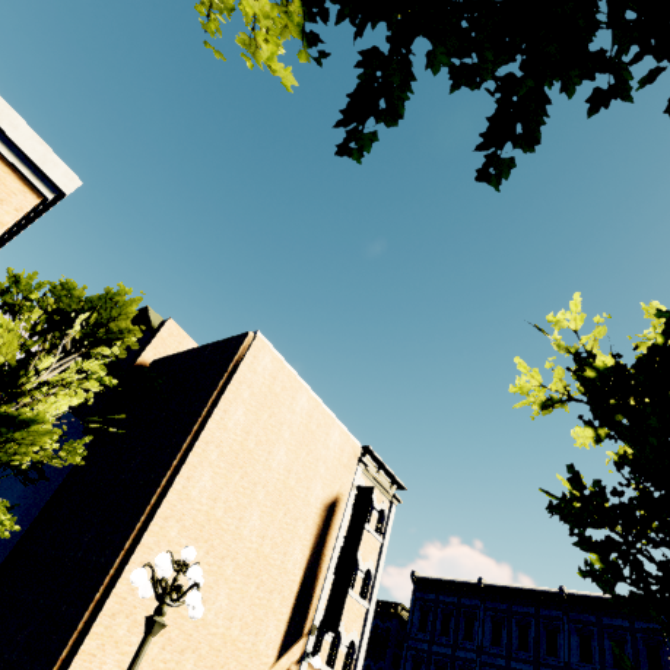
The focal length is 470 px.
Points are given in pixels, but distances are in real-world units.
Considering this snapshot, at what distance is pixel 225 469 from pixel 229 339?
4.78 m

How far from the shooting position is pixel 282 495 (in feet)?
52.4

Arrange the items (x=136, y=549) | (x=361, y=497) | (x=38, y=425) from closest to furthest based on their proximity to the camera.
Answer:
(x=38, y=425) → (x=136, y=549) → (x=361, y=497)

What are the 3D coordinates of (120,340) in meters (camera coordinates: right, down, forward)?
(-6.54, 0.16, 14.10)

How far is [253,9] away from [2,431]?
11.5 metres

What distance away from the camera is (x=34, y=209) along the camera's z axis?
11789mm

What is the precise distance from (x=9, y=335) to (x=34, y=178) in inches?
151

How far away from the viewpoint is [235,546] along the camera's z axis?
1406cm

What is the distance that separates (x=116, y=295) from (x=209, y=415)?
4561 millimetres

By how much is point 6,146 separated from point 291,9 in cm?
1143

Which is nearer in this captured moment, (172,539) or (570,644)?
(172,539)

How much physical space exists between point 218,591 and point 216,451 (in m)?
3.78

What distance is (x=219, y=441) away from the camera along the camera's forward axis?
14310mm

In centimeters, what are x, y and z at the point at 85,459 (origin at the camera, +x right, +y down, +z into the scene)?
(-888, 438, 1660)

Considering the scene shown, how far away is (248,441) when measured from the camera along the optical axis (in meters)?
15.2

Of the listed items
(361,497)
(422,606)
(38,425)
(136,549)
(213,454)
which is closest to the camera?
(38,425)

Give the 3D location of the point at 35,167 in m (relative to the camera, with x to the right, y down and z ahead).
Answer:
(-7.35, -4.12, 11.18)

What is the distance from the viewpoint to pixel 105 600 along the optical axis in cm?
1095

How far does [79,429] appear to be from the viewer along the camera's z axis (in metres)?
17.2

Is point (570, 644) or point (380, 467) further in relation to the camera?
point (570, 644)

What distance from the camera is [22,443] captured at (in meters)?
10.9

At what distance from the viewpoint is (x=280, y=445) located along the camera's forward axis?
1636 centimetres

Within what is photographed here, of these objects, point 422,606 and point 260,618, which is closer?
point 260,618
